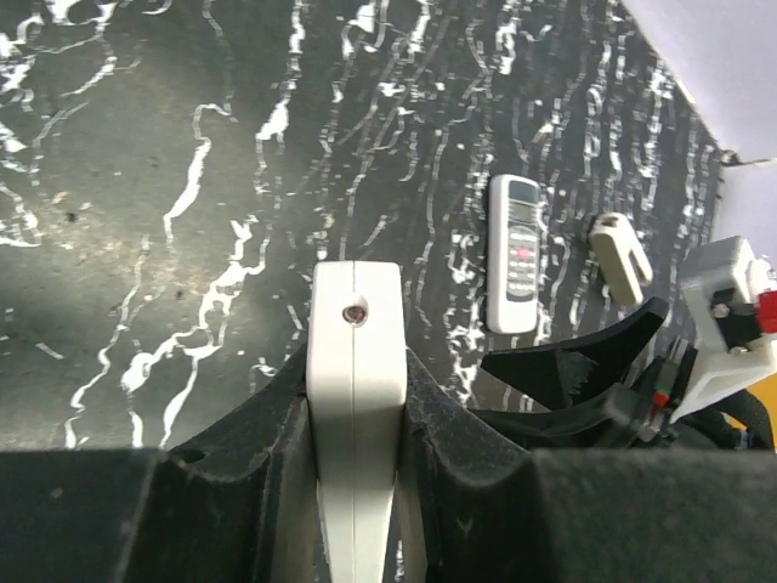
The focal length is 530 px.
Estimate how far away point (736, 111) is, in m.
0.741
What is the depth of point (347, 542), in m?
0.145
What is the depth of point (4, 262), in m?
0.231
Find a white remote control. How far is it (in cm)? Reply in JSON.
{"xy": [512, 270], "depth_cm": 44.2}
